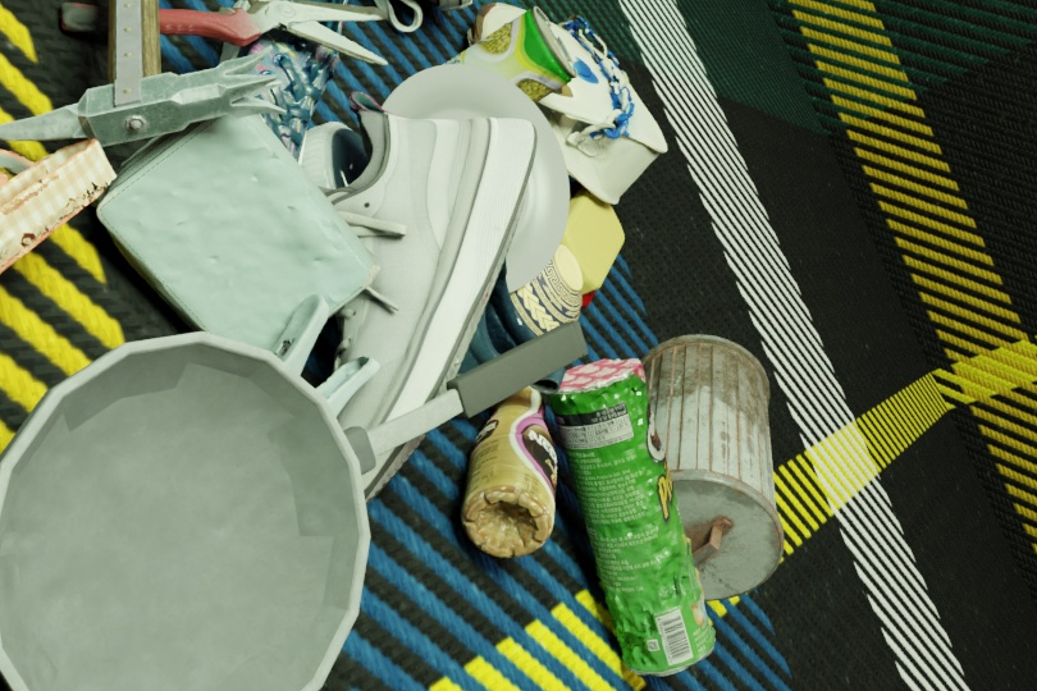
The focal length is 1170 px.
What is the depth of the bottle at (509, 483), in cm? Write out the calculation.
Opposite edges: (517, 392), (508, 558)
Actual size across the line of sight ≈ 11.5 cm
Size in the image = √((517 − 508)² + (558 − 392)²) = 166 px
Depth = focal length × actual size ÷ size in the image = 1170 × 11.5 ÷ 166 = 81.1 cm
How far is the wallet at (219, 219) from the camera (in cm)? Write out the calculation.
Opposite edges: (127, 159), (277, 351)
Actual size across the line of sight ≈ 12.8 cm
Size in the image = √((277 − 127)² + (351 − 159)²) = 244 px
Depth = focal length × actual size ÷ size in the image = 1170 × 12.8 ÷ 244 = 61.4 cm
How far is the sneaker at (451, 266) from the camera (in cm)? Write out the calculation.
Opposite edges: (384, 110), (384, 422)
Actual size across the line of sight ≈ 20.8 cm
Size in the image = 422 − 110 = 312 px
Depth = focal length × actual size ÷ size in the image = 1170 × 20.8 ÷ 312 = 78.0 cm
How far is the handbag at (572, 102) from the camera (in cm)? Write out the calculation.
Opposite edges: (481, 8), (648, 167)
Actual size across the line of sight ≈ 21.5 cm
Size in the image = √((648 − 481)² + (167 − 8)²) = 231 px
Depth = focal length × actual size ÷ size in the image = 1170 × 21.5 ÷ 231 = 108.9 cm
